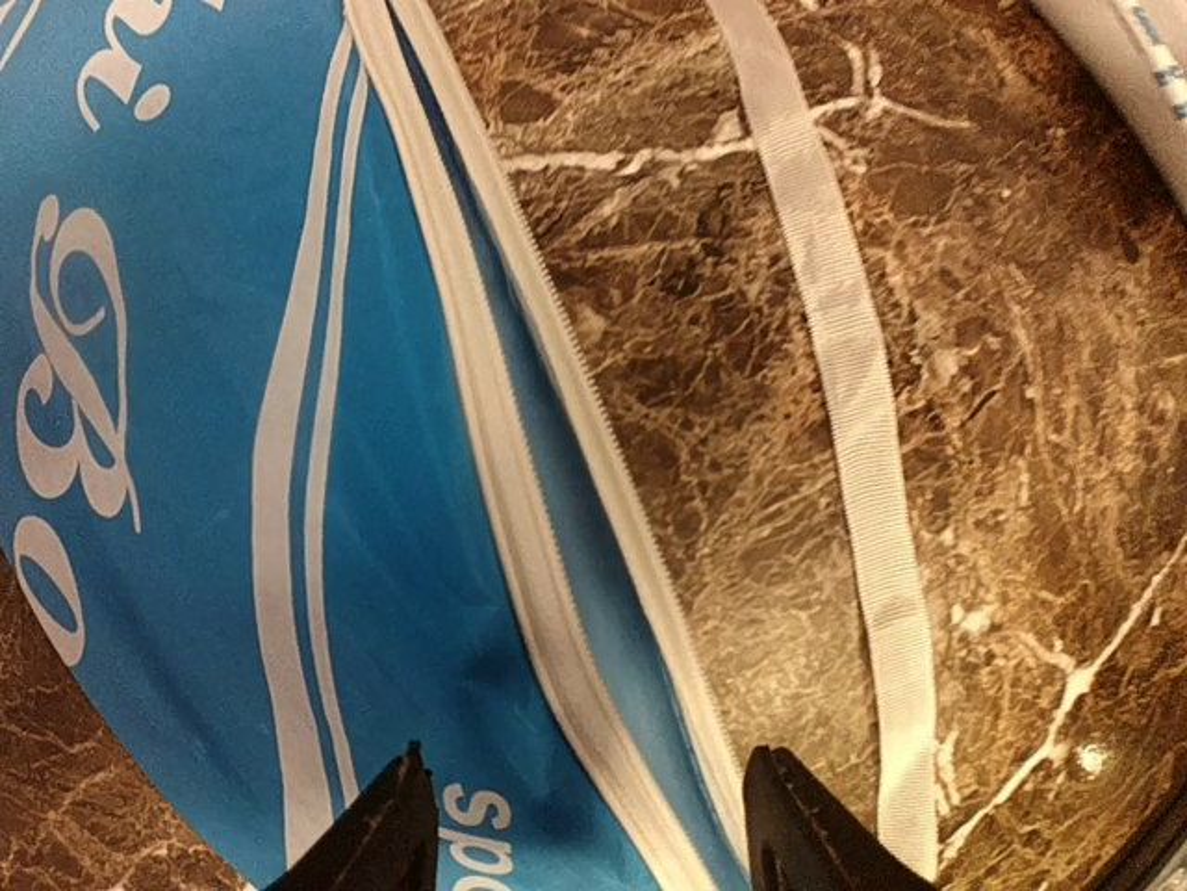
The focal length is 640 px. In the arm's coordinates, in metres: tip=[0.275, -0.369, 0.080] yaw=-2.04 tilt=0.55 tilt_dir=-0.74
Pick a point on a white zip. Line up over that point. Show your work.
White zip: pixel (542, 594)
Going straight down, the gripper lands at: (551, 690)
Offset right in the image ≈ -0.001 m
Offset up in the image ≈ 0.025 m
Image right, in the arm's axes = (cos(yaw), sin(yaw)) = (cos(-2.04), sin(-2.04)) = (-0.452, -0.892)
Image up, in the arm's axes = (-sin(yaw), cos(yaw)) = (0.892, -0.452)
Move = offset right × image right + offset up × image up = -0.001 × (-0.452, -0.892) + 0.025 × (0.892, -0.452) = (0.023, -0.010) m
Goal = tip + move = (0.275, -0.369) + (0.023, -0.010) = (0.298, -0.379) m
Distance to move = √(0.023² + (-0.010)²) = 0.025 m
Lined up already (within 0.02 m)? 0.025 ≥ 0.02, so no
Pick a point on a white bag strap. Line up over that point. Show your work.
White bag strap: pixel (818, 232)
Going straight down, the gripper lands at: (551, 690)
Offset right in the image ≈ 0.078 m
Offset up in the image ≈ 0.123 m
Image right, in the arm's axes = (cos(yaw), sin(yaw)) = (cos(-2.04), sin(-2.04)) = (-0.452, -0.892)
Image up, in the arm's axes = (-sin(yaw), cos(yaw)) = (0.892, -0.452)
Move = offset right × image right + offset up × image up = 0.078 × (-0.452, -0.892) + 0.123 × (0.892, -0.452) = (0.074, -0.125) m
Goal = tip + move = (0.275, -0.369) + (0.074, -0.125) = (0.349, -0.494) m
Distance to move = √(0.074² + (-0.125)²) = 0.145 m
Lined up already (within 0.02 m)? 0.145 ≥ 0.02, so no
